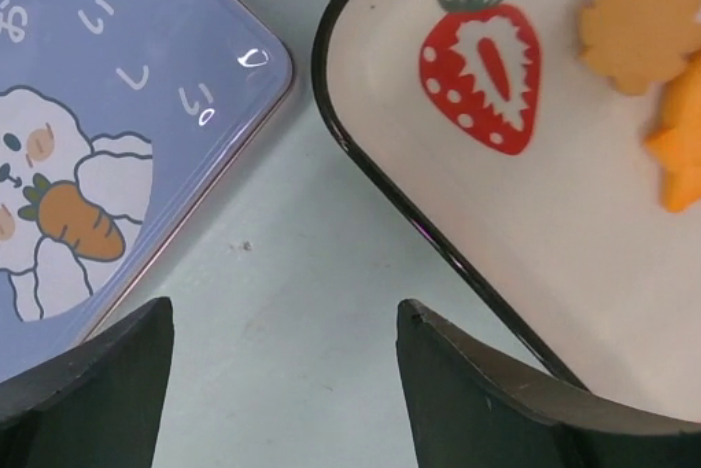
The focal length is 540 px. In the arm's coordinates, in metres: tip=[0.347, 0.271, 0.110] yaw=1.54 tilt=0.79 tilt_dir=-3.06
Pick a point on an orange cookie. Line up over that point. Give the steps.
Orange cookie: pixel (693, 137)
Spot straight below the gripper: (307, 266)
Gap right in the picture: about 0.141 m
Gap up in the picture: about 0.051 m
Picture right, in the arm's axes = (cos(yaw), sin(yaw)) = (cos(1.54), sin(1.54)) = (0.031, 1.000)
Picture up, in the arm's axes = (-sin(yaw), cos(yaw)) = (-1.000, 0.031)
Move = gap right * picture right + gap up * picture up = 0.141 * (0.031, 1.000) + 0.051 * (-1.000, 0.031) = (-0.047, 0.143) m
Target = tip + move = (0.347, 0.271) + (-0.047, 0.143) = (0.300, 0.414) m
Length of the move = sqrt((-0.047)^2 + 0.143^2) = 0.151 m
Already lined up (within 0.02 m)? 0.151 >= 0.02, so no
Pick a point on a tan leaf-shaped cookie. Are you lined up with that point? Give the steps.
Tan leaf-shaped cookie: pixel (641, 25)
Spot straight below the gripper: (307, 266)
Gap right in the picture: about 0.121 m
Gap up in the picture: about 0.091 m
Picture right, in the arm's axes = (cos(yaw), sin(yaw)) = (cos(1.54), sin(1.54)) = (0.031, 1.000)
Picture up, in the arm's axes = (-sin(yaw), cos(yaw)) = (-1.000, 0.031)
Move = gap right * picture right + gap up * picture up = 0.121 * (0.031, 1.000) + 0.091 * (-1.000, 0.031) = (-0.087, 0.124) m
Target = tip + move = (0.347, 0.271) + (-0.087, 0.124) = (0.260, 0.395) m
Length of the move = sqrt((-0.087)^2 + 0.124^2) = 0.151 m
Lined up (within 0.02 m)? 0.151 >= 0.02, so no
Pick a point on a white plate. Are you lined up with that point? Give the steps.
White plate: pixel (556, 232)
Spot straight below the gripper: (307, 266)
Gap right in the picture: about 0.103 m
Gap up in the picture: about 0.015 m
Picture right, in the arm's axes = (cos(yaw), sin(yaw)) = (cos(1.54), sin(1.54)) = (0.031, 1.000)
Picture up, in the arm's axes = (-sin(yaw), cos(yaw)) = (-1.000, 0.031)
Move = gap right * picture right + gap up * picture up = 0.103 * (0.031, 1.000) + 0.015 * (-1.000, 0.031) = (-0.012, 0.103) m
Target = tip + move = (0.347, 0.271) + (-0.012, 0.103) = (0.335, 0.374) m
Length of the move = sqrt((-0.012)^2 + 0.103^2) = 0.104 m
Lined up (within 0.02 m)? 0.104 >= 0.02, so no
